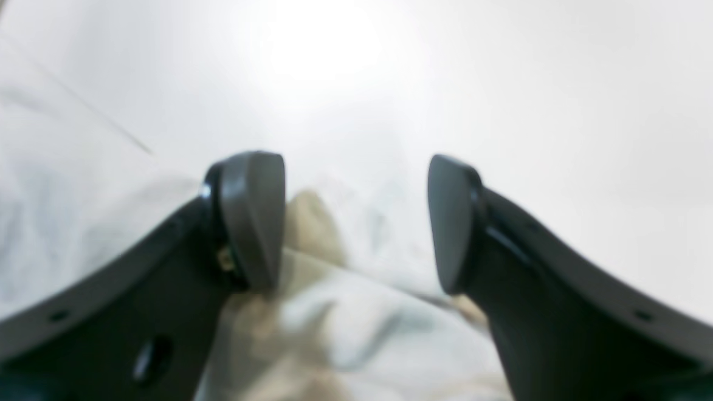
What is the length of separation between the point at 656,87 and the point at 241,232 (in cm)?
14.9

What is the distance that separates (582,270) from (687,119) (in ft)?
0.338

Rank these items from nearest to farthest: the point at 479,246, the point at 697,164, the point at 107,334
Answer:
the point at 107,334 → the point at 479,246 → the point at 697,164

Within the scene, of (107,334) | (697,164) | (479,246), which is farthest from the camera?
(697,164)

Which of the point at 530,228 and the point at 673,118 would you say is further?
the point at 673,118

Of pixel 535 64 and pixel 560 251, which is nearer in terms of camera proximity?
pixel 560 251

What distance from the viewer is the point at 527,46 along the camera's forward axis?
124mm

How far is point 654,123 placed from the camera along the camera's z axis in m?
0.118

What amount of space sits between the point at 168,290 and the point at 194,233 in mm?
15

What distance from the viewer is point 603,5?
0.395 ft

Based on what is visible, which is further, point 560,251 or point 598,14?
point 598,14

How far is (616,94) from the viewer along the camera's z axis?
120mm

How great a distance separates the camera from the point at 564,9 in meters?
0.122

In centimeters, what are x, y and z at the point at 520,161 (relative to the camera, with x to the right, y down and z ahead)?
(6.1, -1.4, 12.5)

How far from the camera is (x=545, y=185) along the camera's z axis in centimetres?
12.3

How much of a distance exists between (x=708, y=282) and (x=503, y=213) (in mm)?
101

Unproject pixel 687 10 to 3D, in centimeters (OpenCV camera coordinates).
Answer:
(11.9, -6.8, 11.8)

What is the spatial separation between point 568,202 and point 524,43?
0.201 ft

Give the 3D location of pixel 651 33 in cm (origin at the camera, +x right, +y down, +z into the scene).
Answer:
(10.6, -6.0, 11.9)

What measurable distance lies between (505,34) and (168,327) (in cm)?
14.3

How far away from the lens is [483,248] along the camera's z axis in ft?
0.266

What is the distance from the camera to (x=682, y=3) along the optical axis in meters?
0.118

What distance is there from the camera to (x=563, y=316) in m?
0.059
